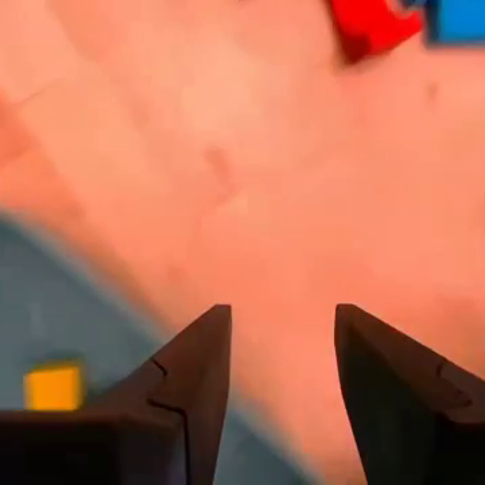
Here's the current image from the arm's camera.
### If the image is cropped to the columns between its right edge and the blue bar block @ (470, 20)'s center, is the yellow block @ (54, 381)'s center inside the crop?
no

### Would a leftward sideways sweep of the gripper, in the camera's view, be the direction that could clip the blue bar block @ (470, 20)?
no

